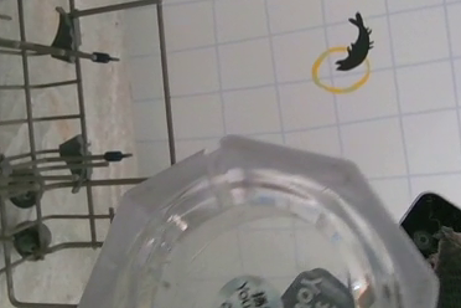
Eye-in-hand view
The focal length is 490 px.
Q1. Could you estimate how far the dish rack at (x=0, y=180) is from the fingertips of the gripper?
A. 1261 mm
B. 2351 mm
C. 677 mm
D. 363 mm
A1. D. 363 mm

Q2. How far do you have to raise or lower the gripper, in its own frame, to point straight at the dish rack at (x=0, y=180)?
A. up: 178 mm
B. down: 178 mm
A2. B. down: 178 mm

